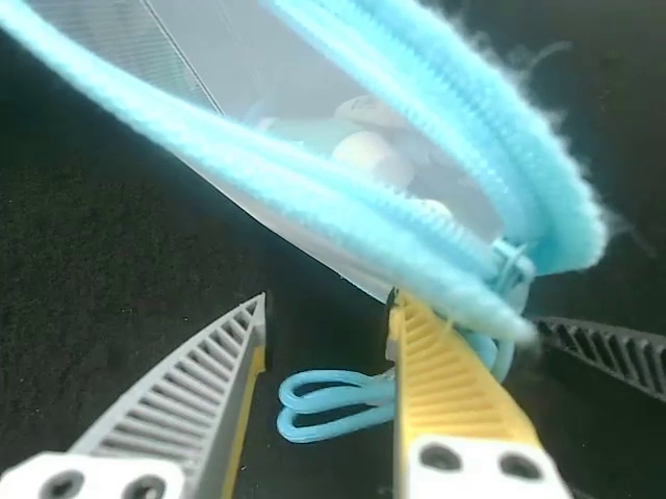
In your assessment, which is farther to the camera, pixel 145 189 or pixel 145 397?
pixel 145 189

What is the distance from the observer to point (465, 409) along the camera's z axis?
0.068 meters

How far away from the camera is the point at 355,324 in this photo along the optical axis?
0.259 meters

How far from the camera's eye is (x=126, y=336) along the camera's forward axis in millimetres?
244

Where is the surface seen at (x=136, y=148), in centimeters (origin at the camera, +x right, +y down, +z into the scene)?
(-12.1, -6.2, 31.1)

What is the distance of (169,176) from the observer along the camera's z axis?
302 mm

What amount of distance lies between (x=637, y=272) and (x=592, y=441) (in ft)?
0.401

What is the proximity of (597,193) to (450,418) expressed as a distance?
0.332m

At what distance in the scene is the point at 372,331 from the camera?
0.258 meters

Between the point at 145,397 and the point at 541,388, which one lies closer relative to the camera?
the point at 145,397

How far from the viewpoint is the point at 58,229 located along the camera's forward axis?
27.3 centimetres

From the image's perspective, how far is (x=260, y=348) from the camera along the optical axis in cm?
10.0

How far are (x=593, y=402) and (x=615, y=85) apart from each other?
295 mm

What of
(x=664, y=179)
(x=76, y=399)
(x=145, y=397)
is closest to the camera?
(x=145, y=397)

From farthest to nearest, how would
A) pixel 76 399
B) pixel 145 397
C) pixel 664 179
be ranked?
pixel 664 179
pixel 76 399
pixel 145 397

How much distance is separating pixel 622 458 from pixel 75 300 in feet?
0.965

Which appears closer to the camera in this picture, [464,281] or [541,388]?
[464,281]

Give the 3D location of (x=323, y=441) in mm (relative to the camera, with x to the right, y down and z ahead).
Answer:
(1, 93, 224)

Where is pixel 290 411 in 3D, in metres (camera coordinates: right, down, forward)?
(-0.015, 0.079, 0.224)

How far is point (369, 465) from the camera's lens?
221mm

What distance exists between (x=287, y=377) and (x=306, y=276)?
6.2 centimetres

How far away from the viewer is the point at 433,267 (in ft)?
0.244

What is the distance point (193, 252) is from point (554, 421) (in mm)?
215
